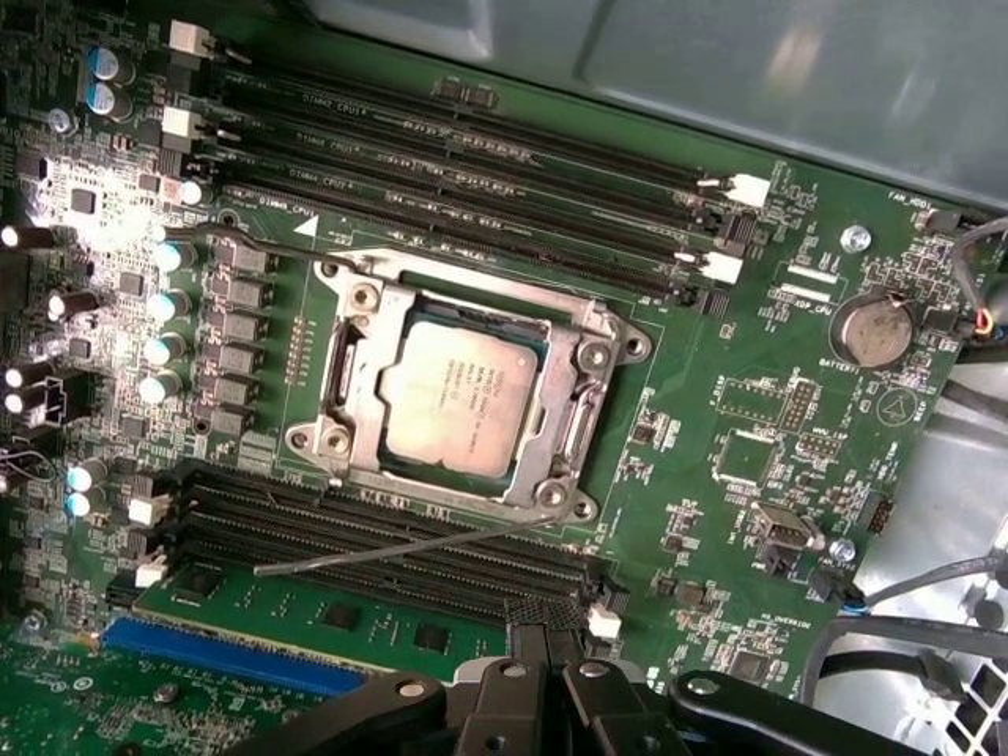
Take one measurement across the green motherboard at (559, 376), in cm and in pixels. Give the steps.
Physical size ≈ 27.6 cm
Opposite edges: (46, 376), (947, 376)
Size in the image = 947 - 46 = 901 px
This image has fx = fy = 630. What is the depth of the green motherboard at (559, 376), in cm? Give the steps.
Depth = focal length · physical size / size in the image = 630 · 27.6 / 901 = 19.3 cm
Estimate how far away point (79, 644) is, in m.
0.208
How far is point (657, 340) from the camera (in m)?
0.189
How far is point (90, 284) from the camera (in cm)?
18.8
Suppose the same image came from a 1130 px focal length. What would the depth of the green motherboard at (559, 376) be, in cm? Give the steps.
Depth = focal length · physical size / size in the image = 1130 · 27.6 / 901 = 34.6 cm
